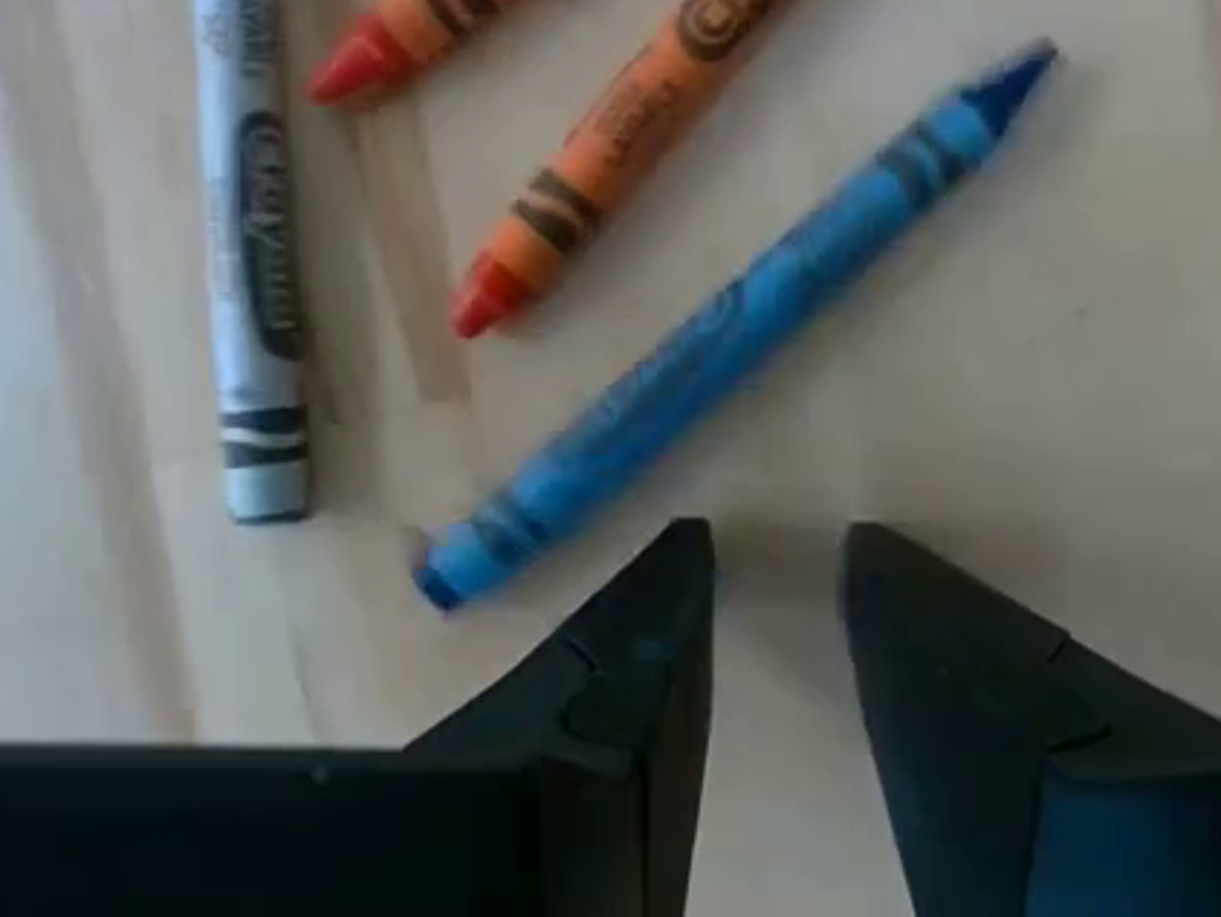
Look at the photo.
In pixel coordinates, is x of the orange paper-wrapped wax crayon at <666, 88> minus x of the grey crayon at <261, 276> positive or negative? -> Positive.
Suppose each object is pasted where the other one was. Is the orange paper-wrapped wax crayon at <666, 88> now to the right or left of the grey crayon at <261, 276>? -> Left.
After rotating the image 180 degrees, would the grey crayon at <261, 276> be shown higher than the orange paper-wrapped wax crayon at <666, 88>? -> Yes.
